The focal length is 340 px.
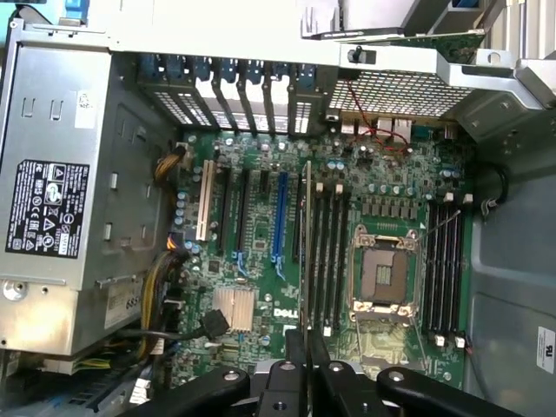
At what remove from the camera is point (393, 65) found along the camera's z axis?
8.96 inches

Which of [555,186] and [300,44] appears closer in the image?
[300,44]

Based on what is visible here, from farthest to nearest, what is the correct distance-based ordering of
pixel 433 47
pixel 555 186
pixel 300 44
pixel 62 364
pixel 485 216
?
1. pixel 485 216
2. pixel 433 47
3. pixel 62 364
4. pixel 555 186
5. pixel 300 44

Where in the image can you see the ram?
(305, 252)

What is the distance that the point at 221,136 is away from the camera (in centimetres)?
38.3

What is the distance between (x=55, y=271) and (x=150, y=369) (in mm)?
144

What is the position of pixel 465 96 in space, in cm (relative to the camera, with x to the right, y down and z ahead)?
(16.1, -9.9, 28.9)

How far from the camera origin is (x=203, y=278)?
0.372m

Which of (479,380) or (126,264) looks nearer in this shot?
(126,264)

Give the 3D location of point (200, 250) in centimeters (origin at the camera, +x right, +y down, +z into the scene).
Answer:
(-8.4, 4.2, 37.4)

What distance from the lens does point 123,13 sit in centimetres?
41.4

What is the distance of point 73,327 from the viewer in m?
0.228

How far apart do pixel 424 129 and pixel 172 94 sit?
25.9 cm

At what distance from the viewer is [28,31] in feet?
0.773

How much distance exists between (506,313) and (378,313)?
11.4cm

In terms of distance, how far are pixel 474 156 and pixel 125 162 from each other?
355mm

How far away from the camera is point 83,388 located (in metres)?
0.295

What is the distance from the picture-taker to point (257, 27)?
1.351 feet
